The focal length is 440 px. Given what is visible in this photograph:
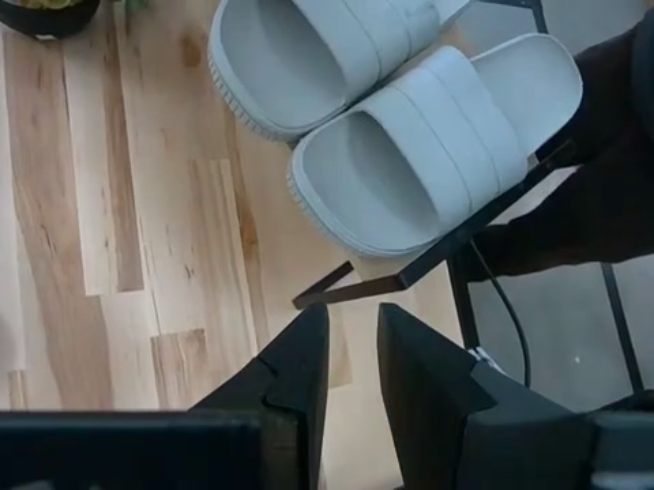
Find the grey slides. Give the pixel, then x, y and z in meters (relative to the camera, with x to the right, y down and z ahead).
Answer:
[435, 150], at (0.062, -0.054, 0.253)

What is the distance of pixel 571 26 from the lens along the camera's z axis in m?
2.228

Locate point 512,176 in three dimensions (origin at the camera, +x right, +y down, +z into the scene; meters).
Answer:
(0.112, -0.041, 0.267)

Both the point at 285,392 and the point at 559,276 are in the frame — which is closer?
the point at 285,392

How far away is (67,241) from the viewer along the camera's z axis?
34.7 centimetres

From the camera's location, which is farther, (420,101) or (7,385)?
(7,385)

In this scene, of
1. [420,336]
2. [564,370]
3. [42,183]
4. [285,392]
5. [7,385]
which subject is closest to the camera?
[285,392]

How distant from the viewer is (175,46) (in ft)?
1.372

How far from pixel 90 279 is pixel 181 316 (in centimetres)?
7.7

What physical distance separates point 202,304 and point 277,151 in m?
0.166

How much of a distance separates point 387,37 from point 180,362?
0.289 metres

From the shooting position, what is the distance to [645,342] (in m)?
1.872

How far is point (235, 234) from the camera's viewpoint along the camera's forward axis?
0.404 metres

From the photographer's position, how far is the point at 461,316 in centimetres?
48.9

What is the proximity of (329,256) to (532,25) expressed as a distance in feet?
7.183

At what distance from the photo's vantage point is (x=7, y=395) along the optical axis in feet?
1.020

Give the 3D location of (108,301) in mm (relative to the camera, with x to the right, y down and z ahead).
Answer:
(-176, 45, 350)

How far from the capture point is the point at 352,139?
0.850 feet
